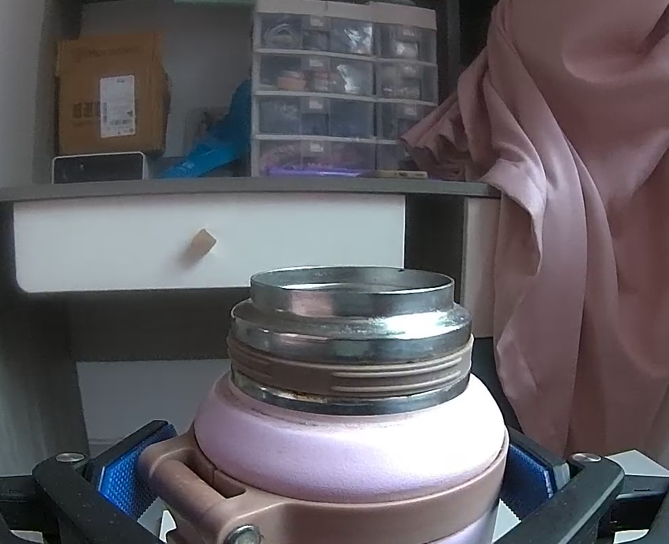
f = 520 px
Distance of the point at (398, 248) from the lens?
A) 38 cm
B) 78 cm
B
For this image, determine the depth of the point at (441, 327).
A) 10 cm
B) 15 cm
A
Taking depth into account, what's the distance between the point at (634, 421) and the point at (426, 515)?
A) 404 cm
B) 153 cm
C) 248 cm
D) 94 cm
D
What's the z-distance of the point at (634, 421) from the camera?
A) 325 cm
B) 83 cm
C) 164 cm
B
